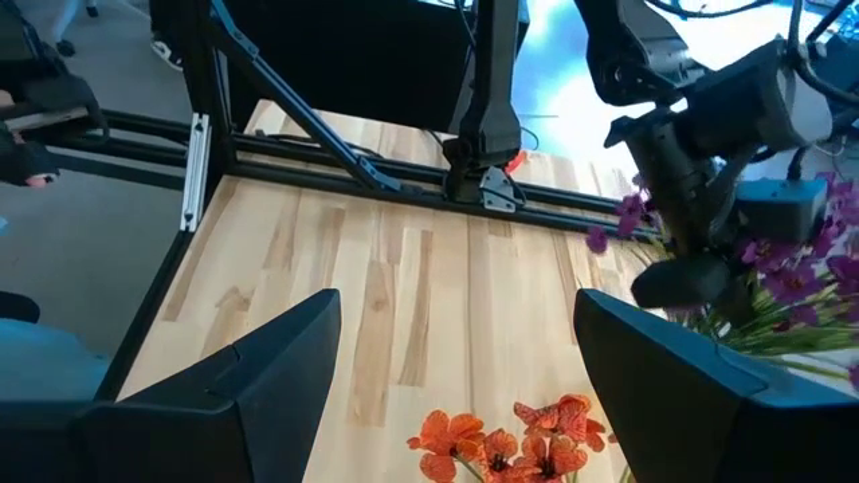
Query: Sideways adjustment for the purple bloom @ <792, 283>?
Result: Right by 268 mm.
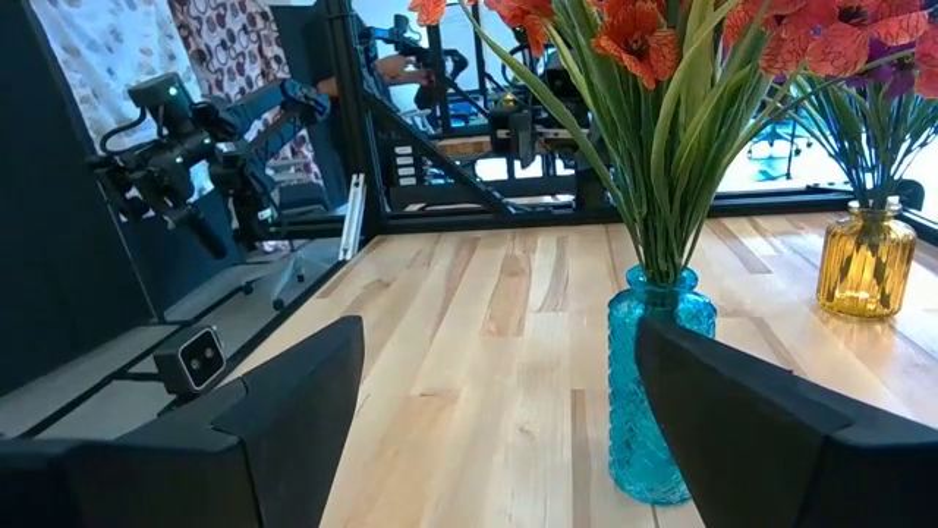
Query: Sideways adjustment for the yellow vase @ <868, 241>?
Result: Right by 325 mm.
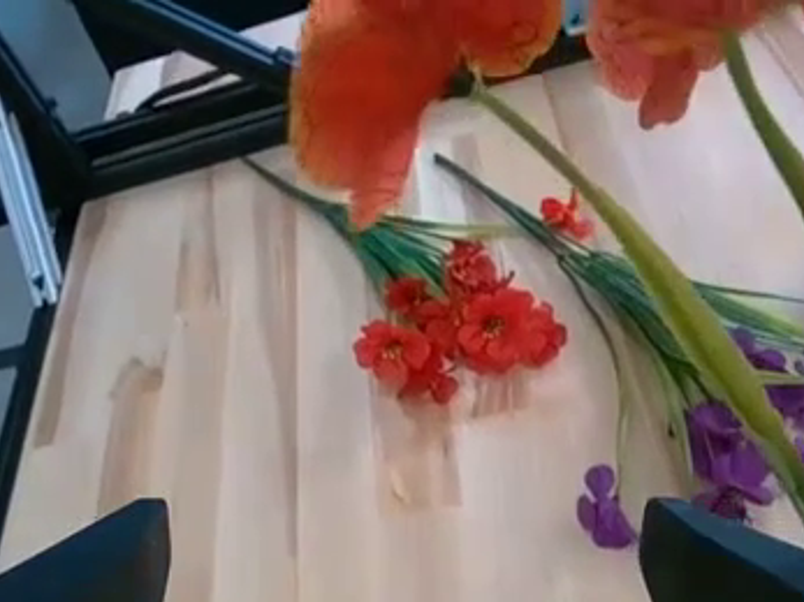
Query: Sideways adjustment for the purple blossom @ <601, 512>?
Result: Right by 102 mm.
